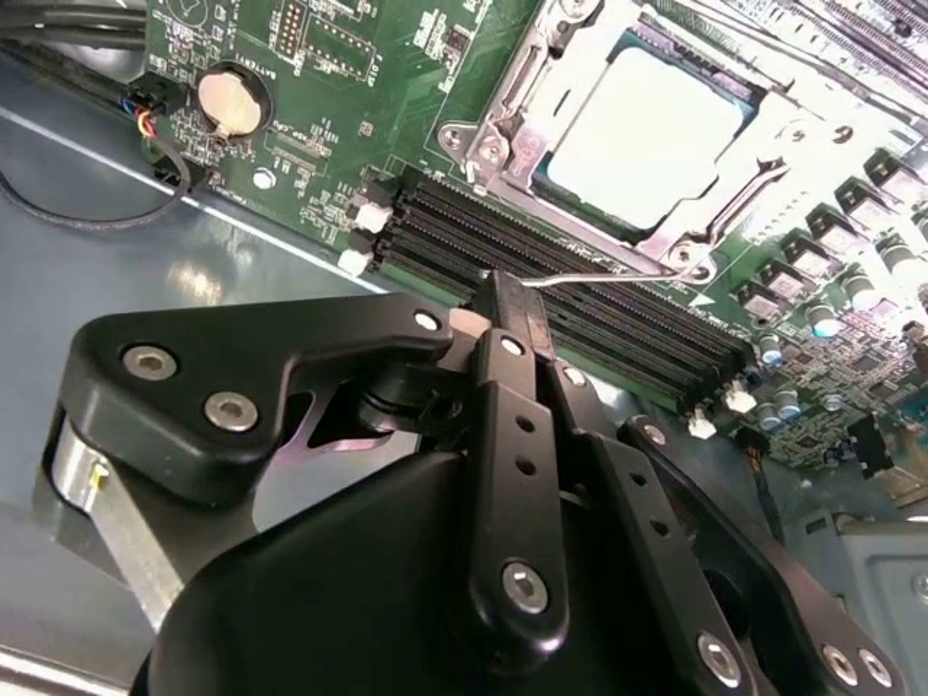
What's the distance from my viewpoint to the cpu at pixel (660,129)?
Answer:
Roughly 15.7 cm.
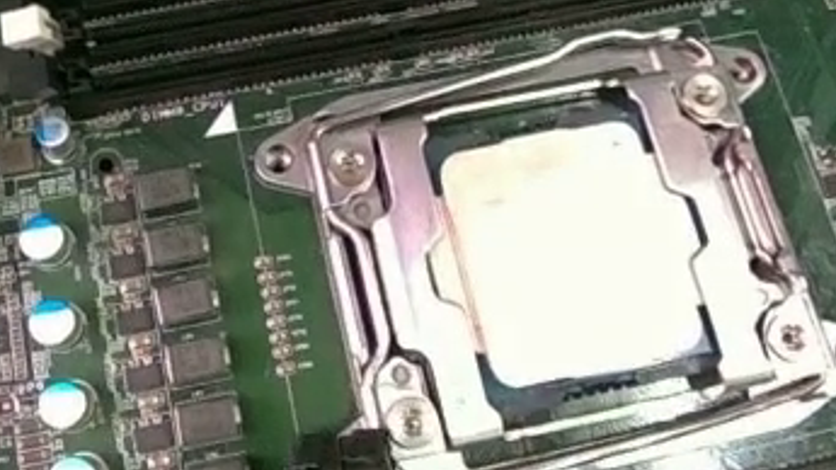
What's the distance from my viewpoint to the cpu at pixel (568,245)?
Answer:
Roughly 17.1 cm.
